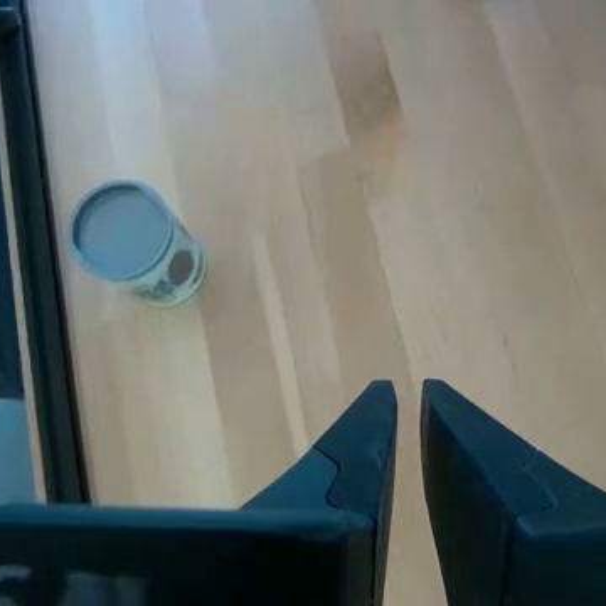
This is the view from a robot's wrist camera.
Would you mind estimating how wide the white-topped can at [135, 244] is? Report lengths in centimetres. Something like 6.0 centimetres.
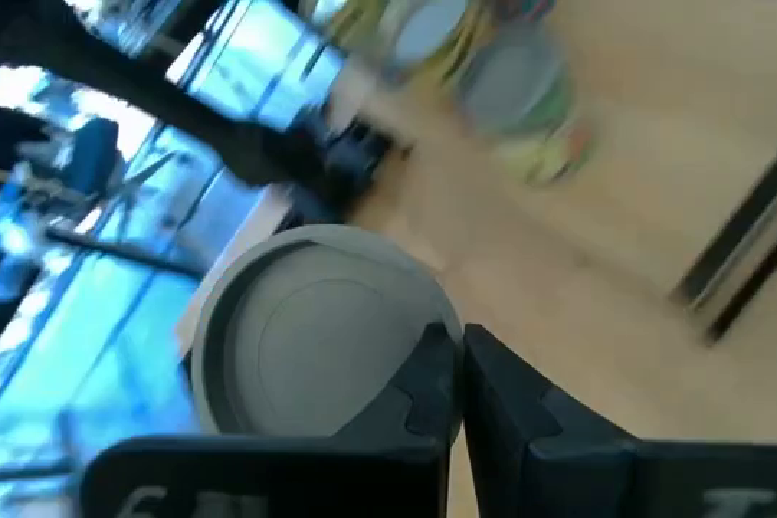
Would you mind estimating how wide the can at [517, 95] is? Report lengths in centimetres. Something like 5.4 centimetres.
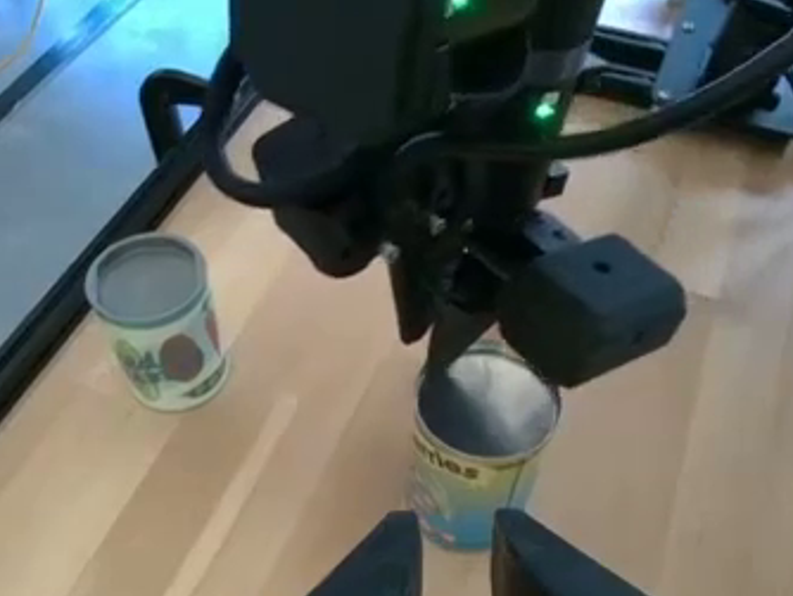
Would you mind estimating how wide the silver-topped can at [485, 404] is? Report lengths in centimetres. Something like 5.7 centimetres.
